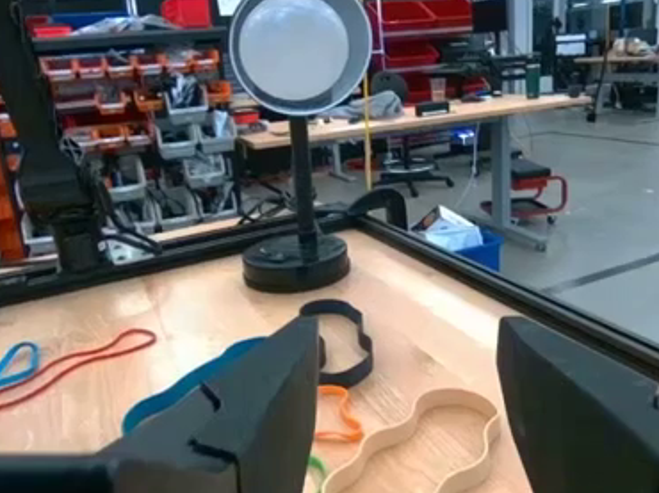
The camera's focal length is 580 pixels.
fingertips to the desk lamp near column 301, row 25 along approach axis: 42.6 centimeters.
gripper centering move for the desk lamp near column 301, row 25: 5.2 centimeters to the left, 5.3 centimeters up.
